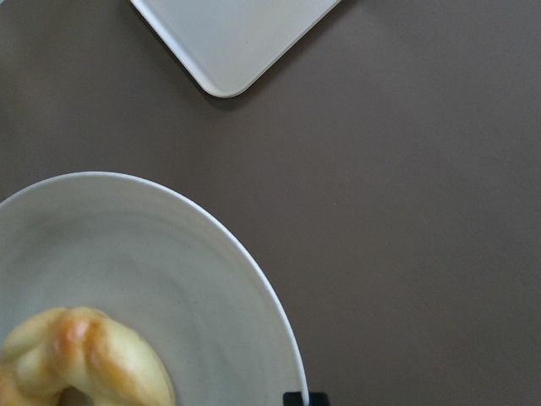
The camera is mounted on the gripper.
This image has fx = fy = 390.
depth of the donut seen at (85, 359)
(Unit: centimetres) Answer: 17.6 centimetres
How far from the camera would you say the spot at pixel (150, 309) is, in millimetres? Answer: 196 millimetres
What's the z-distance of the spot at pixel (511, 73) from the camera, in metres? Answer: 0.341 metres
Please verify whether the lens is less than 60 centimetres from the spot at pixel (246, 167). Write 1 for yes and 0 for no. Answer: 1
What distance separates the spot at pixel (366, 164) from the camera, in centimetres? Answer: 36.9 centimetres
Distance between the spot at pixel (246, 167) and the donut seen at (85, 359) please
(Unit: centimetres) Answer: 25.6 centimetres
